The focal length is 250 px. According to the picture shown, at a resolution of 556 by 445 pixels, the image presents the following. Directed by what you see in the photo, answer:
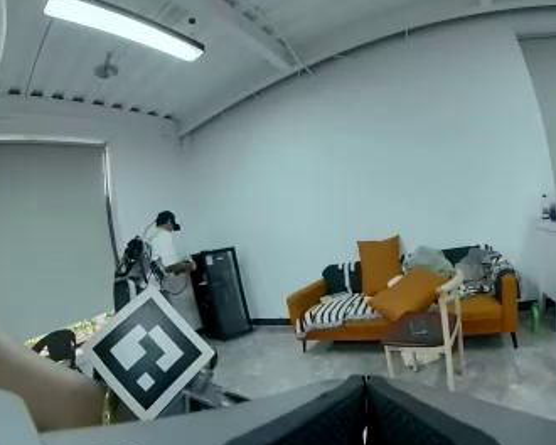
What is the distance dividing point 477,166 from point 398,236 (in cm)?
92.4

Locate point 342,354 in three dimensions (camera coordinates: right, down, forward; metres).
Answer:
(0.467, 1.053, 1.807)

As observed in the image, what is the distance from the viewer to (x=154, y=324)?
161mm

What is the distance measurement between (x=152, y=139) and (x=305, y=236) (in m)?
2.414

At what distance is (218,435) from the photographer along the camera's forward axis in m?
0.070

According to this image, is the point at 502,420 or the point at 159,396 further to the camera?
the point at 159,396

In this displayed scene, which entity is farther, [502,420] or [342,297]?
[342,297]

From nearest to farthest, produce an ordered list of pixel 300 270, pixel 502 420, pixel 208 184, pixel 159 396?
pixel 502 420
pixel 159 396
pixel 300 270
pixel 208 184

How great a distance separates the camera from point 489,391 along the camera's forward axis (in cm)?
81.3

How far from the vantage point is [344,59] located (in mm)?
2312

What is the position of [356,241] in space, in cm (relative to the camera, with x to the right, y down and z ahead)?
(72.1, 17.6, 228.8)

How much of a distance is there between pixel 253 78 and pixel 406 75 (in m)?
1.684

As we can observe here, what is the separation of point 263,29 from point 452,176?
7.064 ft

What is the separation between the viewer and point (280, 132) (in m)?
2.764

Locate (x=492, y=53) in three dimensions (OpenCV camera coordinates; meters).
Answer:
(1.681, -1.574, 1.475)

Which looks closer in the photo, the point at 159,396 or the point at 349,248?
the point at 159,396

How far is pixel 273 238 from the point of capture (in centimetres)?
285.2

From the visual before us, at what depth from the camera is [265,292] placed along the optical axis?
297.1 centimetres

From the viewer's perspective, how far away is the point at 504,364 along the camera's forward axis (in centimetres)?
93.3

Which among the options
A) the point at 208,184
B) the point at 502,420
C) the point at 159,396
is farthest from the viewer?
the point at 208,184

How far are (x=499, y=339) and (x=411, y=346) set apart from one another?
3.164ft

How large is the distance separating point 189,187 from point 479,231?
11.629ft

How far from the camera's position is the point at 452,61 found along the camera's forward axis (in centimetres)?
169.9
